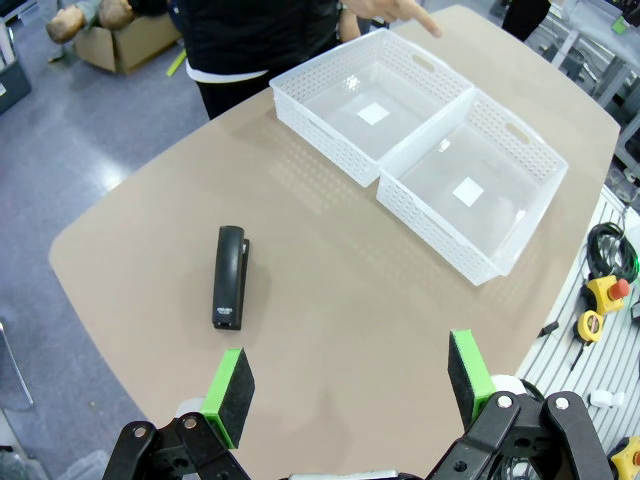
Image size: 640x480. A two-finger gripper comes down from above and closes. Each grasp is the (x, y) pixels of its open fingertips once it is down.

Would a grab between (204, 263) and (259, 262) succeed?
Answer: Yes

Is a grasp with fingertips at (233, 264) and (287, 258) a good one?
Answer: No

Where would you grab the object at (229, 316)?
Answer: [[210, 280], [251, 282]]

